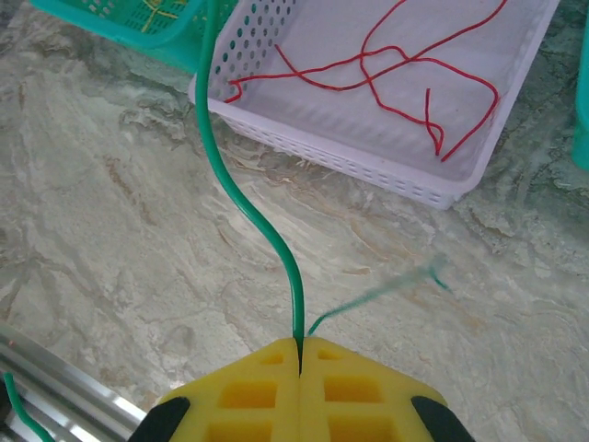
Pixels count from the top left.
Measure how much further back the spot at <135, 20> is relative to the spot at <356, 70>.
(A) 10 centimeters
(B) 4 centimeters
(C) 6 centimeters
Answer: (A) 10 centimeters
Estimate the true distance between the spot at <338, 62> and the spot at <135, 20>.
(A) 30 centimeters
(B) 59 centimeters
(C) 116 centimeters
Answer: (A) 30 centimeters
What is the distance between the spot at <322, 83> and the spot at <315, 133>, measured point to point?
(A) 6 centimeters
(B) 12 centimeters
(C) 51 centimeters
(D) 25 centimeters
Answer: (A) 6 centimeters
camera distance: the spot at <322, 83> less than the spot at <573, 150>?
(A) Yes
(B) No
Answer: (B) No
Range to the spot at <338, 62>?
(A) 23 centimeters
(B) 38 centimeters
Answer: (B) 38 centimeters
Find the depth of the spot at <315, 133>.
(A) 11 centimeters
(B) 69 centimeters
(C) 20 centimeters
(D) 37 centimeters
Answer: (D) 37 centimeters
